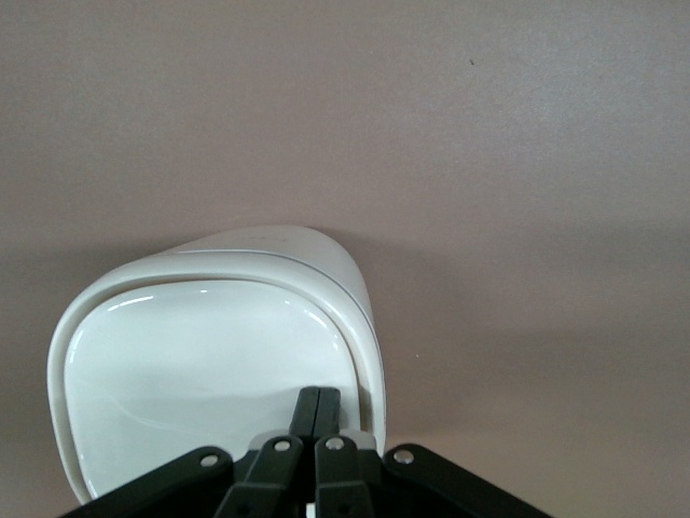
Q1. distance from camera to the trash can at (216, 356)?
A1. About 14.5 cm from the camera.

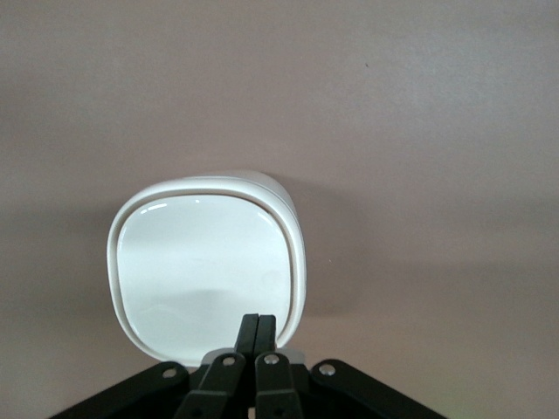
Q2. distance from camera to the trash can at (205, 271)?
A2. About 21.1 cm from the camera.

